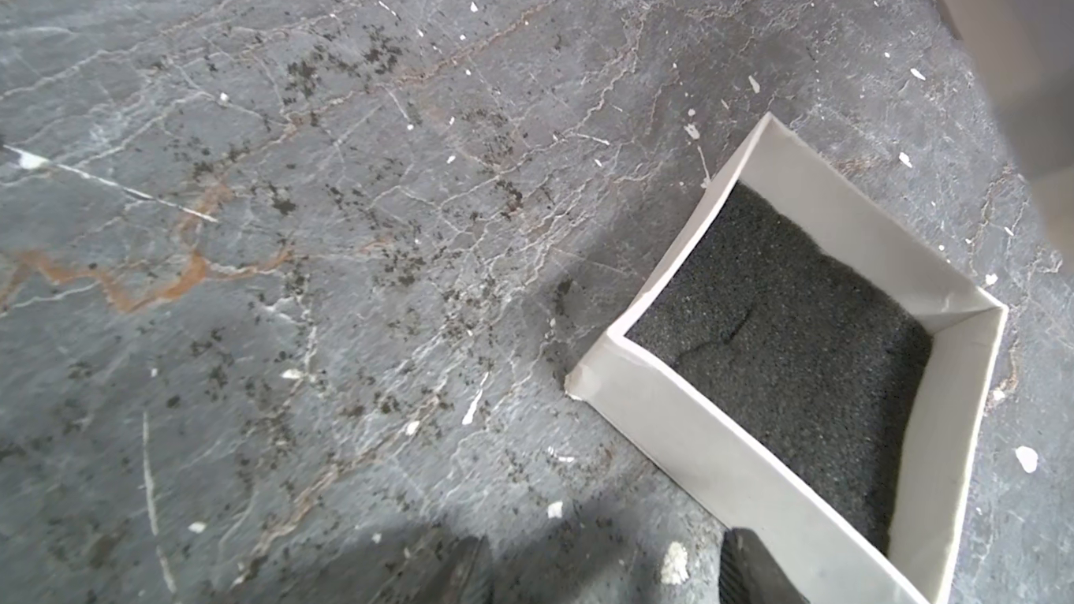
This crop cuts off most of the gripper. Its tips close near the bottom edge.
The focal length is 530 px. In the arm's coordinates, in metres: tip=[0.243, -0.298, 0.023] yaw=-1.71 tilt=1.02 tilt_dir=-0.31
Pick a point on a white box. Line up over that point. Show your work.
White box: at (706, 452)
Where the gripper would land: (591, 573)
Error right in the image: about 0.017 m
Error up in the image: about 0.018 m
Image right, in the arm's axes = (cos(yaw), sin(yaw)) = (cos(-1.71), sin(-1.71)) = (-0.139, -0.990)
Image up, in the arm's axes = (-sin(yaw), cos(yaw)) = (0.990, -0.139)
Move = error right * image right + error up * image up = 0.017 * (-0.139, -0.990) + 0.018 * (0.990, -0.139) = (0.015, -0.019) m
New position = tip + move = (0.243, -0.298) + (0.015, -0.019) = (0.258, -0.317) m
Length of the move = sqrt(0.015^2 + (-0.019)^2) = 0.024 m
Already lined up (within 0.02 m)? 0.024 >= 0.02, so no
